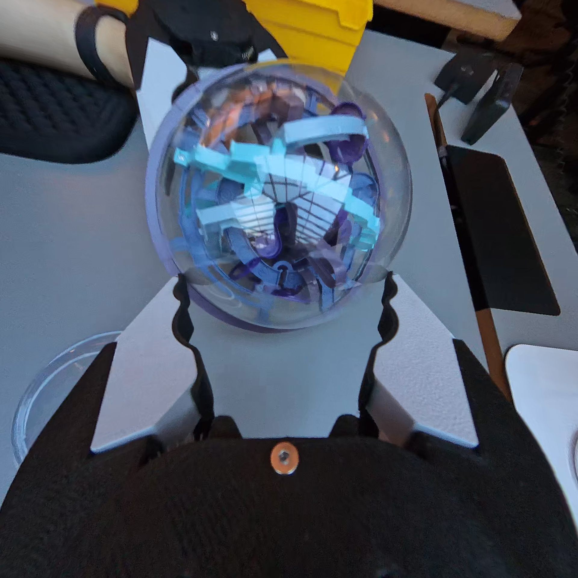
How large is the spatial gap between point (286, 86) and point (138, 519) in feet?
0.51

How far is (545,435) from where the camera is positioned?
22.1 cm

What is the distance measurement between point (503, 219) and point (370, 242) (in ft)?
1.06

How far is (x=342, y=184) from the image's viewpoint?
0.11 metres

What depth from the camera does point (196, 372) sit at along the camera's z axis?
7.3 centimetres

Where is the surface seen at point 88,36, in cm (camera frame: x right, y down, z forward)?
(-18.9, -23.8, 22.9)

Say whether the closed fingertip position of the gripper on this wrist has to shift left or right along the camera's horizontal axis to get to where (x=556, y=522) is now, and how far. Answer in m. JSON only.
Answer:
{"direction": "right", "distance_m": 0.051}

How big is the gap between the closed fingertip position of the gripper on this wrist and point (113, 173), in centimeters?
22.9

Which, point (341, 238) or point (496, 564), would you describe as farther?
point (341, 238)

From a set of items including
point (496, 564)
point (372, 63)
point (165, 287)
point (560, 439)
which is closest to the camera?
point (496, 564)

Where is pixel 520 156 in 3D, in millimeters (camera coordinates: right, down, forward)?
(363, -208, 381)

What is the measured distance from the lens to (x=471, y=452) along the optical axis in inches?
2.15

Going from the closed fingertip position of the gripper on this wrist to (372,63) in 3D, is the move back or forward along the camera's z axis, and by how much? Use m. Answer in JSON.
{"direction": "forward", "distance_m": 0.254}

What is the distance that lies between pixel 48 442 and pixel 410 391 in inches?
3.57

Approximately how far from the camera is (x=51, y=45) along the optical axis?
0.778ft

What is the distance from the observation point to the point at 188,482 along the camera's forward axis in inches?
1.84

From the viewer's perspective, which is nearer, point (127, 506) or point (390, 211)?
point (127, 506)

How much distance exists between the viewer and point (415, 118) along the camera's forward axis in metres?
0.37

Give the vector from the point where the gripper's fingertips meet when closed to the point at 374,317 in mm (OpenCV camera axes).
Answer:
(86, 41, 86)

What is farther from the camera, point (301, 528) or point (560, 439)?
point (560, 439)

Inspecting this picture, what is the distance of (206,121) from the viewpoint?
112 millimetres

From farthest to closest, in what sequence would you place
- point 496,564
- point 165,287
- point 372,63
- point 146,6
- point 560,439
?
point 372,63, point 560,439, point 146,6, point 165,287, point 496,564

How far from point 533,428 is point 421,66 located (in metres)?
0.56

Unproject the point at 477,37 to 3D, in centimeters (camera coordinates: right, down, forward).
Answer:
(153.2, -204.2, 196.7)

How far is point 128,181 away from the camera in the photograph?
0.25 meters

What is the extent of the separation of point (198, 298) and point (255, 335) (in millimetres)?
92

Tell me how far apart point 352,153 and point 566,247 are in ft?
1.30
